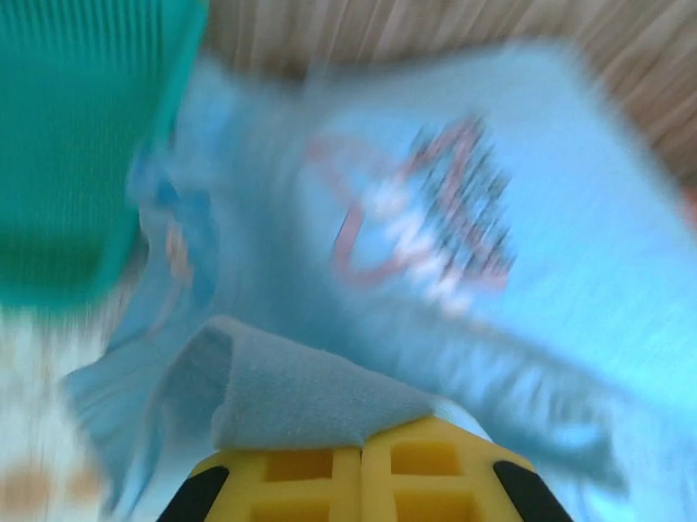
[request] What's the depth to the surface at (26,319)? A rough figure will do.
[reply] 14 inches.
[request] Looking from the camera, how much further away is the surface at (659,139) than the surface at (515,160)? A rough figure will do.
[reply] 11 inches.
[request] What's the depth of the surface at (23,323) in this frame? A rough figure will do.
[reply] 14 inches.
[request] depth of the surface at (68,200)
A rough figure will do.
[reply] 16 inches.
